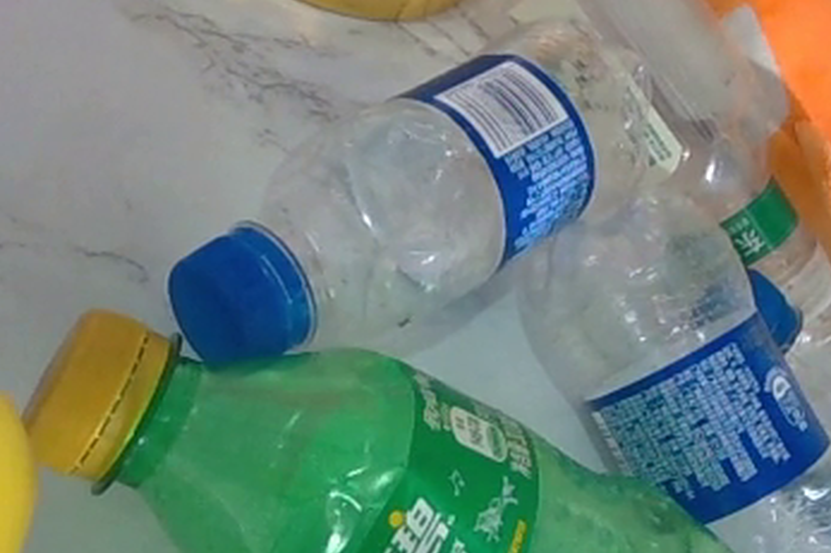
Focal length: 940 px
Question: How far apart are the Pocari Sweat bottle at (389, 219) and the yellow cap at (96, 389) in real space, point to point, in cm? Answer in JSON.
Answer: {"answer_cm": 7.7}

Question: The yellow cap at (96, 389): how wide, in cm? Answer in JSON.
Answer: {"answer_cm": 1.8}

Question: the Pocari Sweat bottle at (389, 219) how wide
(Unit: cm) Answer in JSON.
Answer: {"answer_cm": 5.2}

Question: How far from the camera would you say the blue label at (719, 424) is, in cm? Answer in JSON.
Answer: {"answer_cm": 24.7}

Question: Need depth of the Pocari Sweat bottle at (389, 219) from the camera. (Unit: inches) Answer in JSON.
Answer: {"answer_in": 8.7}

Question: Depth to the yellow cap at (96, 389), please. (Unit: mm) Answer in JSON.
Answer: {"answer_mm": 165}

